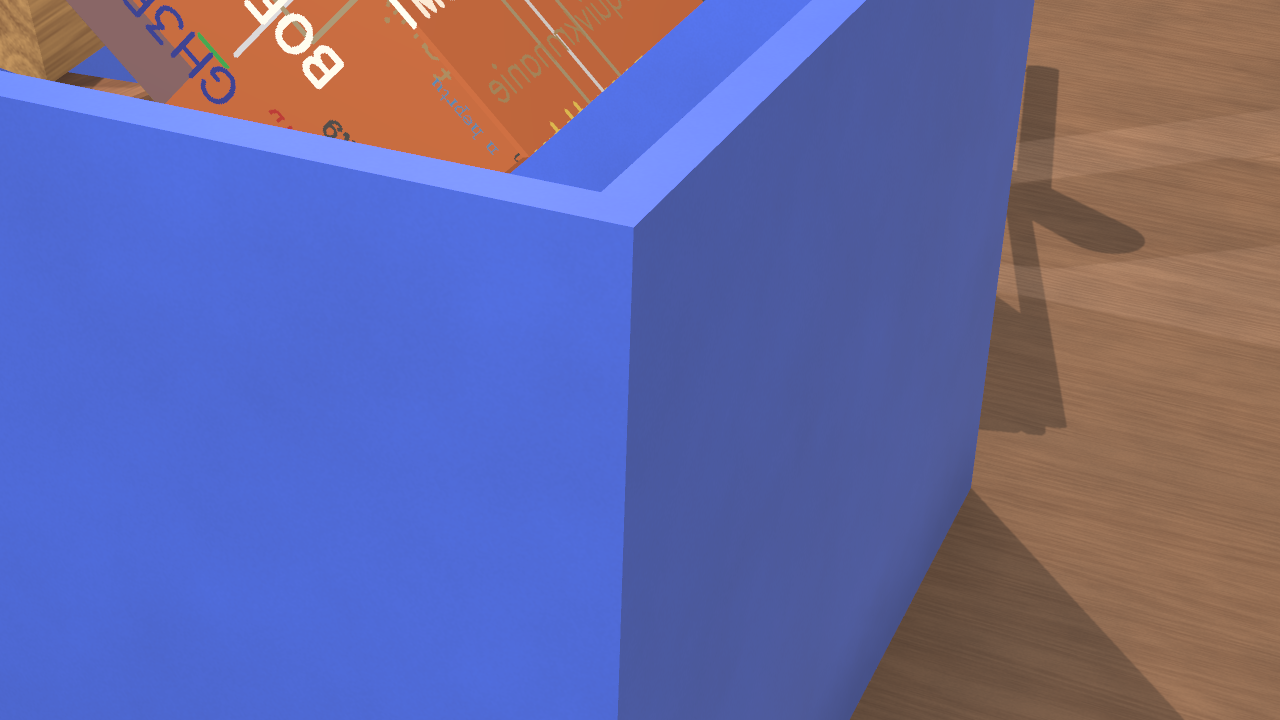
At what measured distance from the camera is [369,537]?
1.188ft

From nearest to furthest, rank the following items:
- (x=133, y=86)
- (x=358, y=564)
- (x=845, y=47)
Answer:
1. (x=358, y=564)
2. (x=845, y=47)
3. (x=133, y=86)

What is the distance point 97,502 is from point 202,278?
0.06m

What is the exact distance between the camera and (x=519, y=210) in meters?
0.32

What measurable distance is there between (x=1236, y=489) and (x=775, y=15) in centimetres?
22.2

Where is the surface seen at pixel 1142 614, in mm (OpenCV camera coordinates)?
(150, 76, 602)

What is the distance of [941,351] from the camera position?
0.56 metres

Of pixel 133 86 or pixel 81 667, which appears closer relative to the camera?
pixel 81 667

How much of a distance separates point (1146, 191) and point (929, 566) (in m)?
0.32

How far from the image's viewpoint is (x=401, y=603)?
1.201ft

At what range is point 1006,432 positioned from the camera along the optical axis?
69.3 cm

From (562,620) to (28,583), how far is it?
0.395ft

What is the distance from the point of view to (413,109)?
1.318 feet

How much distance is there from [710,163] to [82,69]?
43.8 centimetres

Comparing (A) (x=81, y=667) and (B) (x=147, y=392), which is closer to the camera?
(B) (x=147, y=392)

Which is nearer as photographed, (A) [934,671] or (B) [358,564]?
(B) [358,564]

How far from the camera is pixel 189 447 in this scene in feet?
1.21

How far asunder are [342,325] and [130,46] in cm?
11.5

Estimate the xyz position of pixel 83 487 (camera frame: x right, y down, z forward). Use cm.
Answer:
(-10.6, 2.4, 38.6)

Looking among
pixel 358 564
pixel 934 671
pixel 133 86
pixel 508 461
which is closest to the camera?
pixel 508 461

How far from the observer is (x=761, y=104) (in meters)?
0.36

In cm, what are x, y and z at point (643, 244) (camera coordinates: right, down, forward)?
(0.1, -1.8, 31.7)

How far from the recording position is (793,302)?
40.8cm
